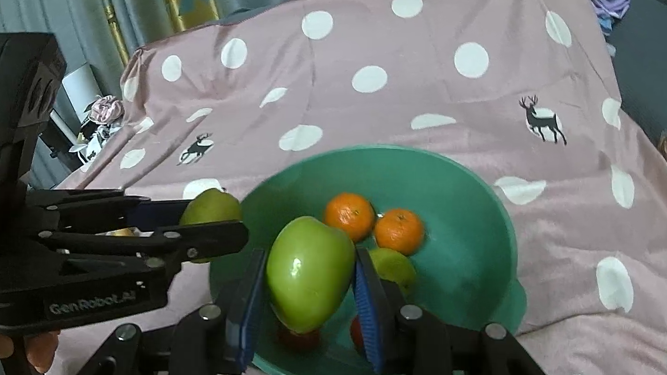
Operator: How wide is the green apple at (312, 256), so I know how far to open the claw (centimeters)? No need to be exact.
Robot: approximately 3 cm
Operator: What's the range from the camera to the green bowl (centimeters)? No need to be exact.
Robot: approximately 21 cm
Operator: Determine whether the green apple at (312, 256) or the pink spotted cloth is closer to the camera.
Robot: the green apple
